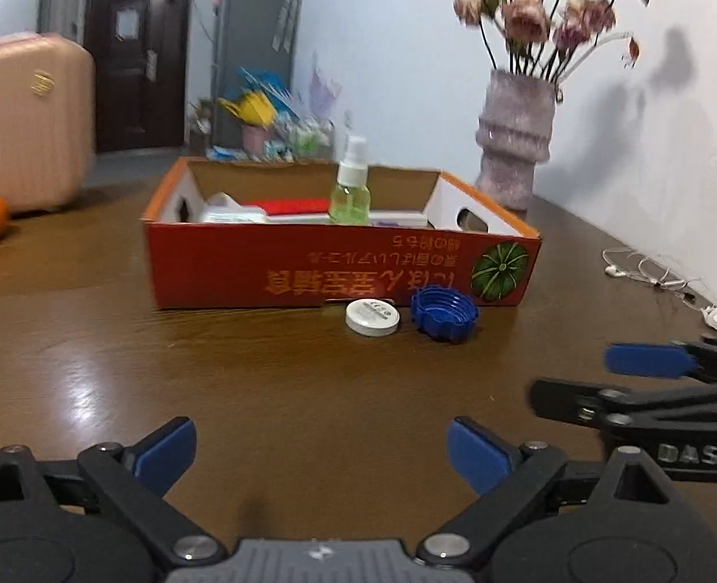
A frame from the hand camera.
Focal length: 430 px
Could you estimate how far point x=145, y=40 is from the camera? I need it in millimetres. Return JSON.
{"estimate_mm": 3638}
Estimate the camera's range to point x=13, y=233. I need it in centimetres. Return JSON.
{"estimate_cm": 40.6}
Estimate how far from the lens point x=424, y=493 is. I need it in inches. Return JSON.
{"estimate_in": 8.0}
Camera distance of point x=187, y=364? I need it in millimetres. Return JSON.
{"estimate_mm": 263}
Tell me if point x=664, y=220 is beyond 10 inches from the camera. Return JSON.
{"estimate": true}
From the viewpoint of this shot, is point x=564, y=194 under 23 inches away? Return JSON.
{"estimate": false}
